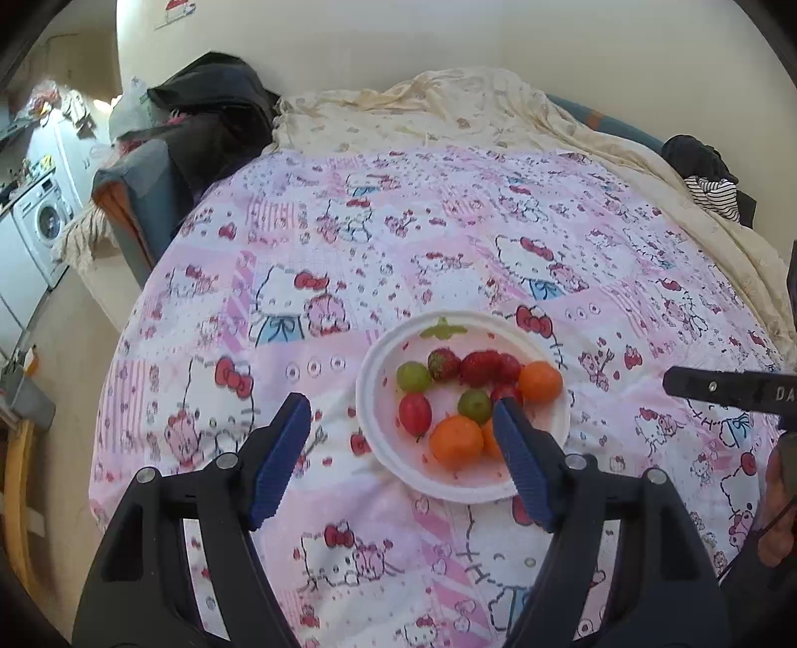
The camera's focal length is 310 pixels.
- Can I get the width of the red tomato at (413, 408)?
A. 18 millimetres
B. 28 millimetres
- B
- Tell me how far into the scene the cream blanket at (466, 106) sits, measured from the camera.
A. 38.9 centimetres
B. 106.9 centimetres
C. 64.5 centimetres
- B
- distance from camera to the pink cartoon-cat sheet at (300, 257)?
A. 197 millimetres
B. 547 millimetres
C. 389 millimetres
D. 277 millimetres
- C
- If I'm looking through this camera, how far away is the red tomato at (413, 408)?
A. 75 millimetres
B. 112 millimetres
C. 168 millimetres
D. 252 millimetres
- D
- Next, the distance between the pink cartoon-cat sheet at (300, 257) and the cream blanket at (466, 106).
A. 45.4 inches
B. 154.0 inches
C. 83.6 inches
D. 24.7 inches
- A
